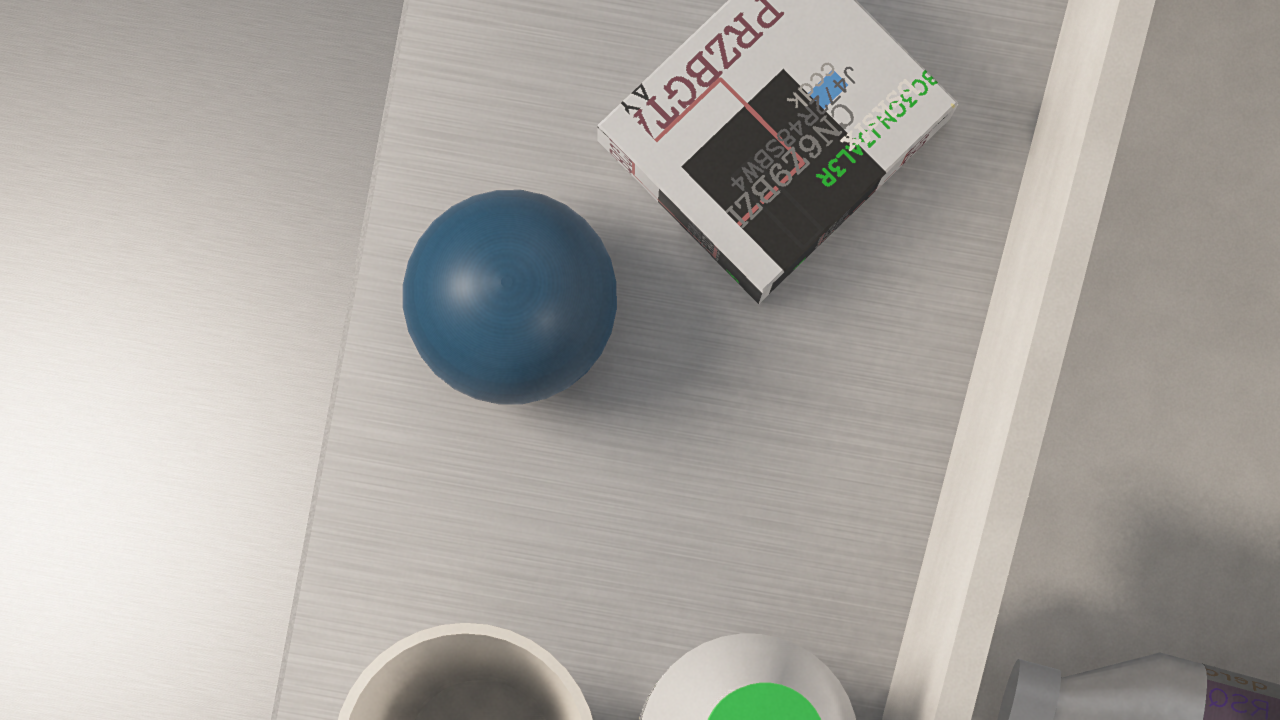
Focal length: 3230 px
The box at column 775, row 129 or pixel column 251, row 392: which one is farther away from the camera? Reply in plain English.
Pixel column 251, row 392, I'd say.
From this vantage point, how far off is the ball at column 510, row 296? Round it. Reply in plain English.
Maybe 0.97 m.
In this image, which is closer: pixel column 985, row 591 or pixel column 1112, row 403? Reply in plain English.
It's pixel column 985, row 591.
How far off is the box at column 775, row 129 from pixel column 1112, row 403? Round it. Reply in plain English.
Looks like 0.14 m.
